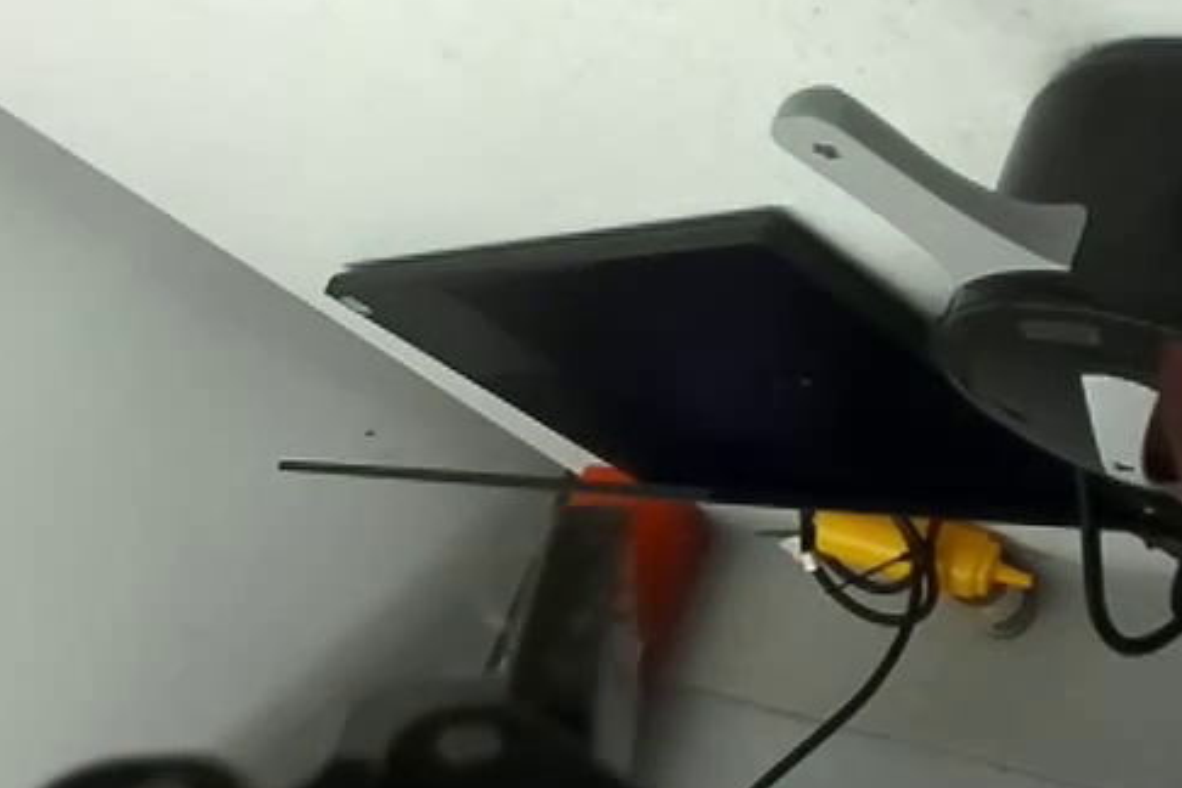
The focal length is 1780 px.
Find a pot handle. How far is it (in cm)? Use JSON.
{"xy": [976, 229], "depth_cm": 41.6}
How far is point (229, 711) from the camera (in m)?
1.07
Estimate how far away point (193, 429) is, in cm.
103.3
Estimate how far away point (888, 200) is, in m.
0.42
